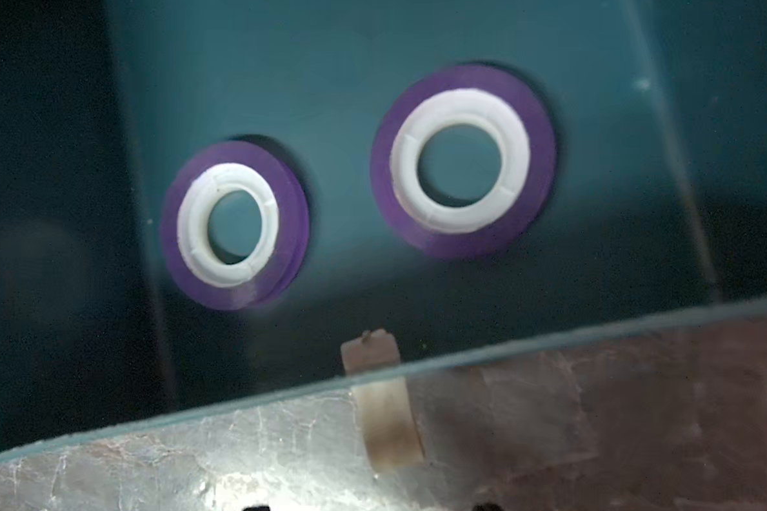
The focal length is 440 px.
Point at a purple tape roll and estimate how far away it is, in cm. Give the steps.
Pixel: (477, 95)
Opposite edges: (386, 114), (541, 207)
Span in the image = √((541 - 386)² + (207 - 114)²) = 181 px
True span ≈ 5.5 cm
Distance = focal length · true span / span in the image = 440 · 5.5 / 181 = 13.4 cm
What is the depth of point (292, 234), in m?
0.147
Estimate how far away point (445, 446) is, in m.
0.135
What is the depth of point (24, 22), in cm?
13.5
